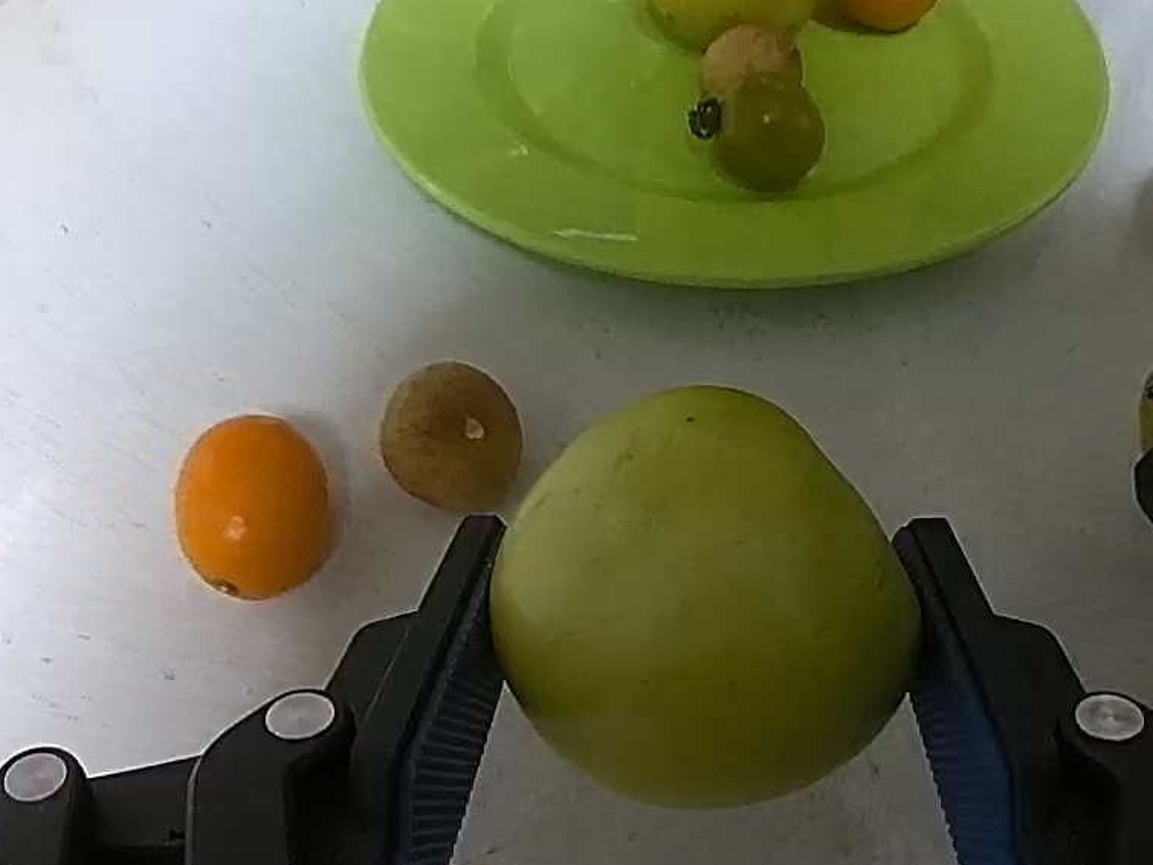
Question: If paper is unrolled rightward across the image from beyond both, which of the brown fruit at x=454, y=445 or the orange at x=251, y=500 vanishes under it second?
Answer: the brown fruit

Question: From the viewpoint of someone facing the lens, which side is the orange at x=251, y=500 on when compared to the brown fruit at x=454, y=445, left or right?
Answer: right

